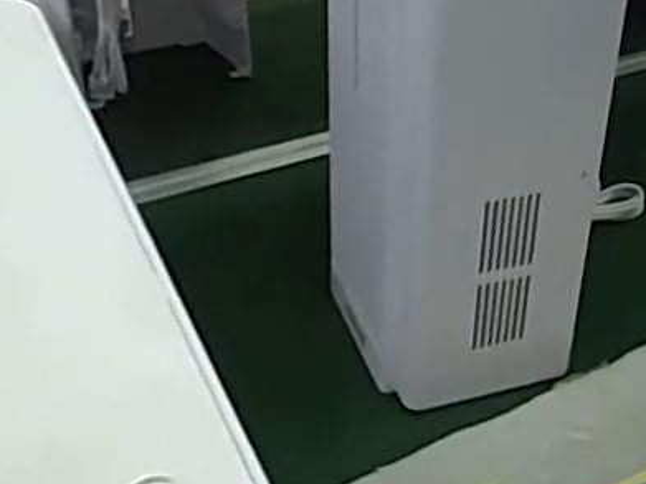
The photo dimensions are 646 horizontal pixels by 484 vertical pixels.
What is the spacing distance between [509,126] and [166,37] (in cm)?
72.2

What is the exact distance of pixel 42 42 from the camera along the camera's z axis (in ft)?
0.924

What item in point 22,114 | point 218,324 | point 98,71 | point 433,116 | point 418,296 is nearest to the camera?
point 22,114

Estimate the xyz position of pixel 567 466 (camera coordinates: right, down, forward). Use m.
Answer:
(0.160, 0.147, 0.615)

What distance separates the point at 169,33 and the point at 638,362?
755mm

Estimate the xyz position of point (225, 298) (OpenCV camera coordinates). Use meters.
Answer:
(-0.078, 0.047, 0.825)

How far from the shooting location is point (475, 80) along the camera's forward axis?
0.550m

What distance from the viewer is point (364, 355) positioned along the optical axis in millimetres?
736

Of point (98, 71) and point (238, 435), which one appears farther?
point (98, 71)

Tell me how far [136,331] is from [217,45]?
100.1 cm

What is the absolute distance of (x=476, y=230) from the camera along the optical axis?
61.7 centimetres

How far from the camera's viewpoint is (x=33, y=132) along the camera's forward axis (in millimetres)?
257

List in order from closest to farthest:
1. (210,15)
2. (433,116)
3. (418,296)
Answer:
(433,116) → (418,296) → (210,15)

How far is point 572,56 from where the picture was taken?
0.565 meters

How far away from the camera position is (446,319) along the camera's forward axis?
0.653 meters

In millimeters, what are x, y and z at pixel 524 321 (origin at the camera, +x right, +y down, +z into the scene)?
(143, 56, 667)

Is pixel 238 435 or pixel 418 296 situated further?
pixel 418 296

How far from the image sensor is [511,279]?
2.122 ft

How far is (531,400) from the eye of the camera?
0.655 meters

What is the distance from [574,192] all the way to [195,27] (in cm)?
69.4

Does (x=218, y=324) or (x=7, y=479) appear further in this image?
(x=218, y=324)

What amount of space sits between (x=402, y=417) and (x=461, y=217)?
171 millimetres

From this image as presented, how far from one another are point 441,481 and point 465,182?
193 millimetres
